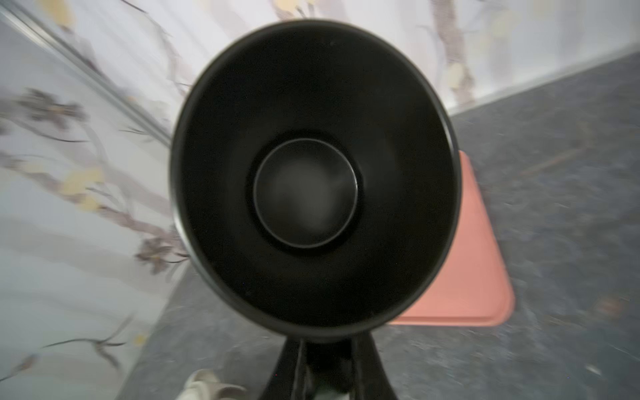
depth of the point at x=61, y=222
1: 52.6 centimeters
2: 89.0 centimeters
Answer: 1
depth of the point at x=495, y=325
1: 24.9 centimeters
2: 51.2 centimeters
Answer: 1
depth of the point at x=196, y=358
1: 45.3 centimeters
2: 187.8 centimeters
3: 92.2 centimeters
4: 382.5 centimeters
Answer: 1
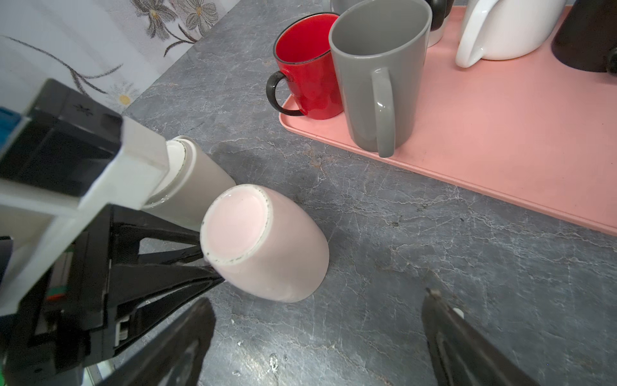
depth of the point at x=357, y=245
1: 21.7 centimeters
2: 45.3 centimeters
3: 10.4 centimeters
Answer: 1
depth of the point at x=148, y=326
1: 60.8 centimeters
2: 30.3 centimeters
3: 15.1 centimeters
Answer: 3
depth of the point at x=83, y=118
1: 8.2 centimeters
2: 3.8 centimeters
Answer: 1
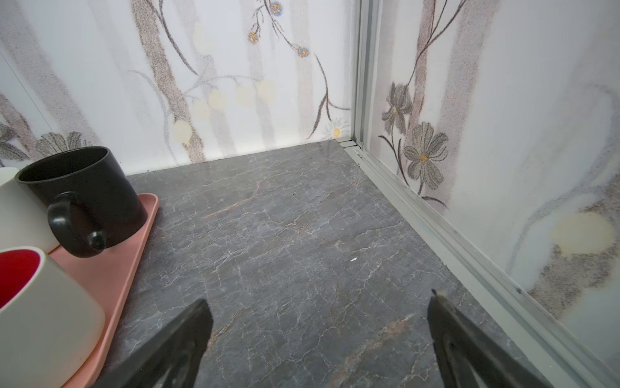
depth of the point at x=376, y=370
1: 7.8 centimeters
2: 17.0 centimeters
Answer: 2
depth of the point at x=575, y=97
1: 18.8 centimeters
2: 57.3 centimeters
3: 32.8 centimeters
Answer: 1
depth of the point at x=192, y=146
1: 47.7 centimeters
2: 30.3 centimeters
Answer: 1
